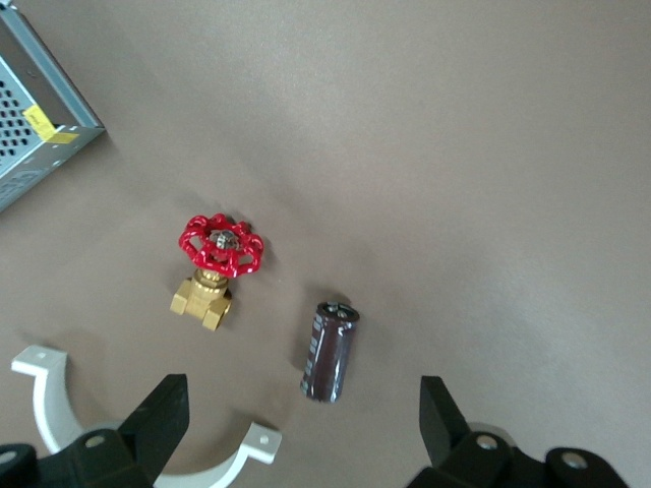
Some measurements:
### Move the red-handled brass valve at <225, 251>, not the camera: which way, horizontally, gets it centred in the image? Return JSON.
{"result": "right"}

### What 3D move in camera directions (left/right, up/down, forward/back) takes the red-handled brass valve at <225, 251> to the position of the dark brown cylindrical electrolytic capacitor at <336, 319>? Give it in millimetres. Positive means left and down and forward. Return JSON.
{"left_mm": -65, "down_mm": 44, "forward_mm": 23}

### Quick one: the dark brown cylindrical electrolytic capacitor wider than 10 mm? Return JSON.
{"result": true}

